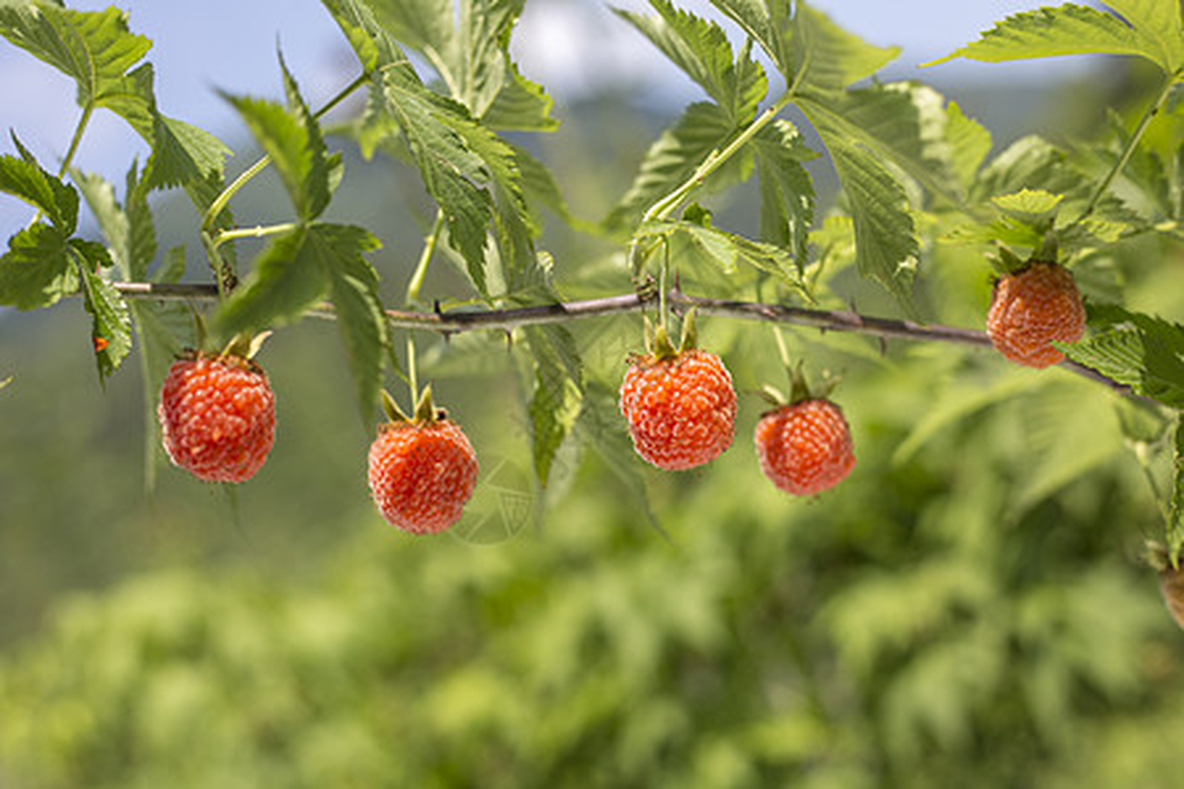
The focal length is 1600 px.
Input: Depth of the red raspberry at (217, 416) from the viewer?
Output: 24.5 centimeters
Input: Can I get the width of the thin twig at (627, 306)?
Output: 0.3 centimeters
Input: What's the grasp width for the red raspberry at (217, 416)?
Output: 1.8 centimeters
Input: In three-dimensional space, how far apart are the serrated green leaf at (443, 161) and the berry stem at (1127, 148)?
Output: 11.1 centimeters
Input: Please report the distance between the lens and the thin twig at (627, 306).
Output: 26.2 centimeters
